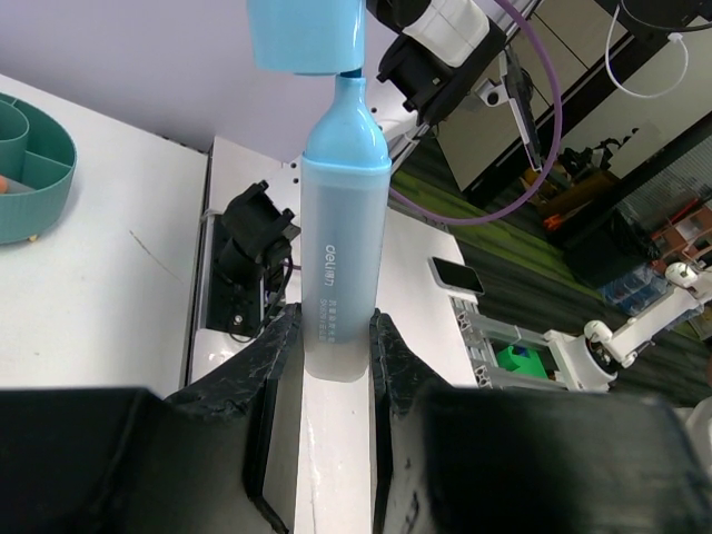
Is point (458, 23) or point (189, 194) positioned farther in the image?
point (189, 194)

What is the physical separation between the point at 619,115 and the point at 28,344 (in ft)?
15.043

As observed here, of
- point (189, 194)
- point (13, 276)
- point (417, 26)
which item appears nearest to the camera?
point (417, 26)

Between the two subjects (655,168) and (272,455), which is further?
(655,168)

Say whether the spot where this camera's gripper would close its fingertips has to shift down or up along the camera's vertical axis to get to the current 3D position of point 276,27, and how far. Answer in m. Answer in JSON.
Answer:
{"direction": "up", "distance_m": 0.063}

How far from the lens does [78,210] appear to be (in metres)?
0.534

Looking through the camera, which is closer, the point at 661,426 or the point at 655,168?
the point at 661,426

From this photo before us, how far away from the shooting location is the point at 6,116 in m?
0.425

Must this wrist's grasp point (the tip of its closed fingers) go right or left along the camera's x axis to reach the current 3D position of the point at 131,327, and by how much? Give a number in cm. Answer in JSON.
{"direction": "left", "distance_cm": 24.6}

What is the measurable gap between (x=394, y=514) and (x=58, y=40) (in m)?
0.774

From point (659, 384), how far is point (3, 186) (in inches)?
174.13

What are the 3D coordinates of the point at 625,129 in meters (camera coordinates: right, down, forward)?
(2.400, -1.259, 3.848)

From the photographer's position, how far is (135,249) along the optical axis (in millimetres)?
548

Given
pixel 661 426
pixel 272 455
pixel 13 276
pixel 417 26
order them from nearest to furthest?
pixel 661 426
pixel 272 455
pixel 417 26
pixel 13 276

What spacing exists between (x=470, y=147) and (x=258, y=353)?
156.02 inches

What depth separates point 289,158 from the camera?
0.831 meters

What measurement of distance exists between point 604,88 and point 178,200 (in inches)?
128.70

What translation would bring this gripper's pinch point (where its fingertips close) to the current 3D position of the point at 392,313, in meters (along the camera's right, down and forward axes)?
(0.069, 0.057, 0.617)

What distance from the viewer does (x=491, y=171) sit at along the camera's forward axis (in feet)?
11.948

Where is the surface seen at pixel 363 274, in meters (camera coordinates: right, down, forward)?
(0.002, 0.001, 0.125)

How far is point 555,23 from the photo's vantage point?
3.004 meters

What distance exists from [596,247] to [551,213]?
23.54 inches

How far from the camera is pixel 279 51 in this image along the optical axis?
86 millimetres

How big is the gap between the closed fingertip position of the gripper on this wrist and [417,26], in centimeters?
29.4

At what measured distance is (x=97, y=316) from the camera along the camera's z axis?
471mm

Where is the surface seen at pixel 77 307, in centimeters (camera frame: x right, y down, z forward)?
(-29.9, 3.9, 46.5)

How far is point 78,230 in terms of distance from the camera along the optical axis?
51.8 cm
